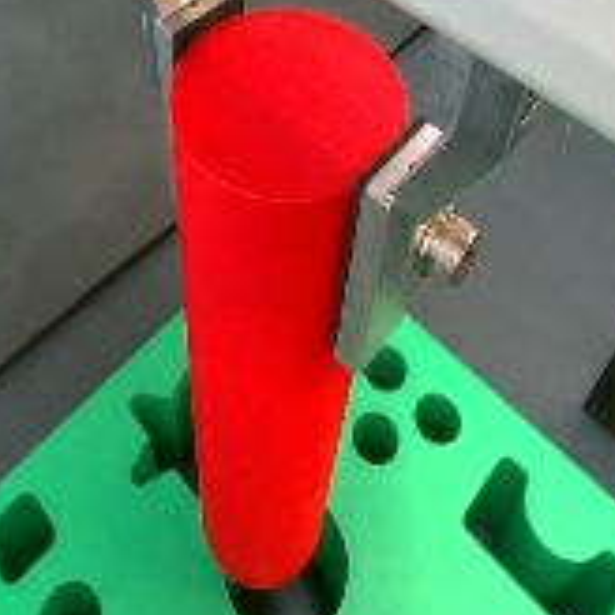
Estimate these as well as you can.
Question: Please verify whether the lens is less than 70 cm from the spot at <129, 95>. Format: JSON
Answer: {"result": true}

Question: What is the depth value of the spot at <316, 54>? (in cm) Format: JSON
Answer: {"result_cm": 13.3}

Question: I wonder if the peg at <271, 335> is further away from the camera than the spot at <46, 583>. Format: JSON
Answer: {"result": false}

